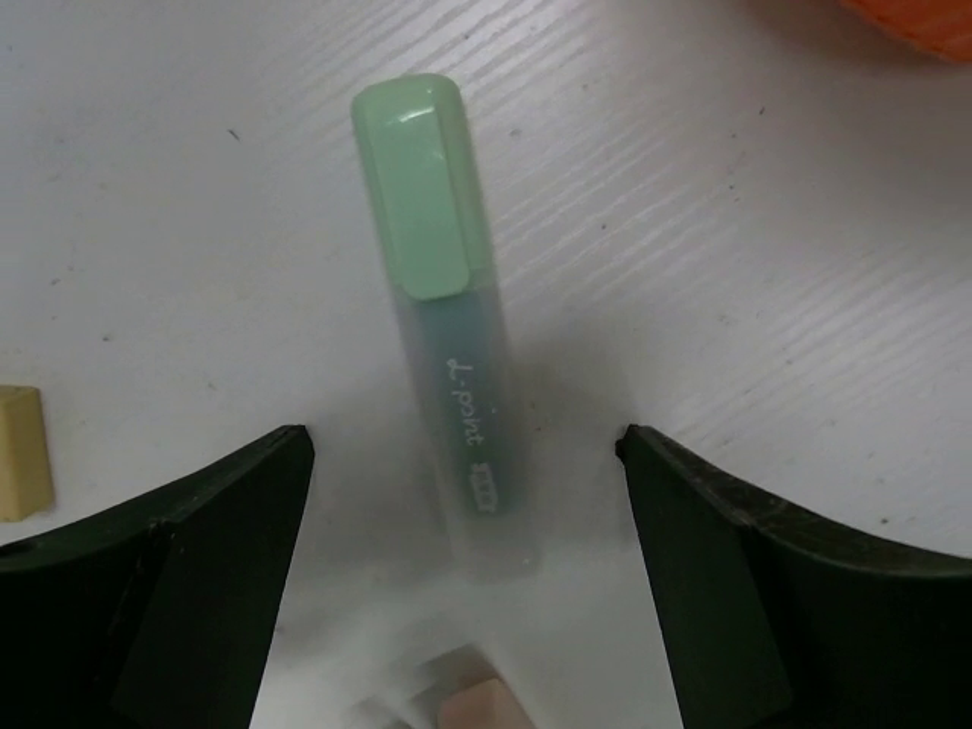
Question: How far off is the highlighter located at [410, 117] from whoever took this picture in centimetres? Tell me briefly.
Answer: Roughly 12.1 cm.

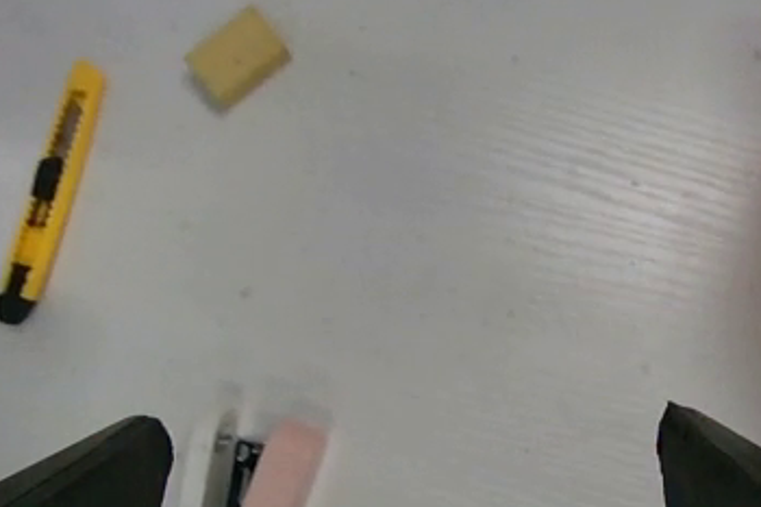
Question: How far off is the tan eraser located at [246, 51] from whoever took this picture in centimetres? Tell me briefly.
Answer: Roughly 31.2 cm.

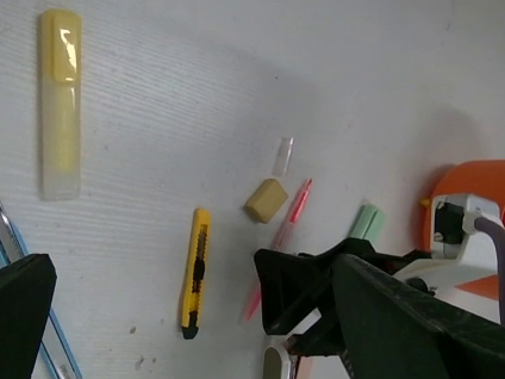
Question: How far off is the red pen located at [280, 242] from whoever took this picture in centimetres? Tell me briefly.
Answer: Roughly 40.9 cm.

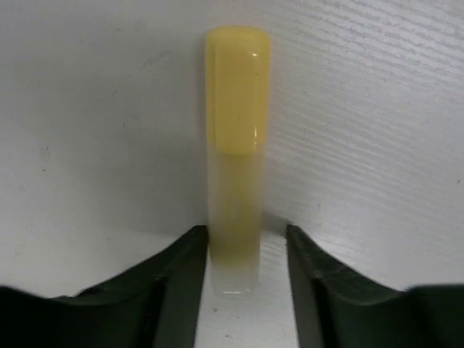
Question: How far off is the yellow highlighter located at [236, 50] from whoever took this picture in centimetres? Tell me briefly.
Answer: Roughly 11.0 cm.

